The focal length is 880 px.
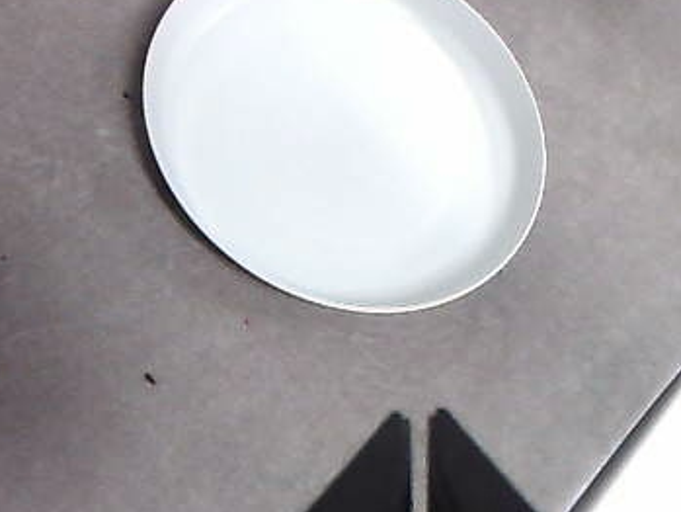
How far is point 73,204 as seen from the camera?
0.362 m

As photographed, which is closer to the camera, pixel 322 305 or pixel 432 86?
pixel 322 305

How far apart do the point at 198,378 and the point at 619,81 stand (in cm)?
28.4

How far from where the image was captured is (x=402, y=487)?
0.336 feet

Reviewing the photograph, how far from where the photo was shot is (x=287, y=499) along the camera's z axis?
0.344m

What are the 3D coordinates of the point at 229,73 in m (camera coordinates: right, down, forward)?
(-0.050, -0.082, 0.401)

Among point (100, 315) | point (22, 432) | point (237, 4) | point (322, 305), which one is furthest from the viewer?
point (237, 4)

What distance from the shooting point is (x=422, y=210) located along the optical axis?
0.405 meters

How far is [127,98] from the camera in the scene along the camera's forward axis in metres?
0.387

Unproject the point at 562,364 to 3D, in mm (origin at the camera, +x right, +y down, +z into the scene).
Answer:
(102, 50, 401)

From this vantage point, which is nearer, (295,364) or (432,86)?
(295,364)

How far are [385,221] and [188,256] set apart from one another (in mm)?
88

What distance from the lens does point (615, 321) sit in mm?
418

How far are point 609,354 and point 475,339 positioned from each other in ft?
0.228

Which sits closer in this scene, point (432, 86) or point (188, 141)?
point (188, 141)

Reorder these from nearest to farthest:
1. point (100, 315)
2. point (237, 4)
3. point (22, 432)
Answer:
point (22, 432), point (100, 315), point (237, 4)

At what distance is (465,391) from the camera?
38.2cm

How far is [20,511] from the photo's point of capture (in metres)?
0.318

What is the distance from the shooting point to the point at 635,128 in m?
0.469

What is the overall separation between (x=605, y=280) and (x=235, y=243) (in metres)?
0.182

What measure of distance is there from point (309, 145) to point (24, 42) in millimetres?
125

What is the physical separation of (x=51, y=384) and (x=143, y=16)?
0.169m

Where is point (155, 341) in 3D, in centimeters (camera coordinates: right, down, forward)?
(-7.1, 3.3, 35.2)
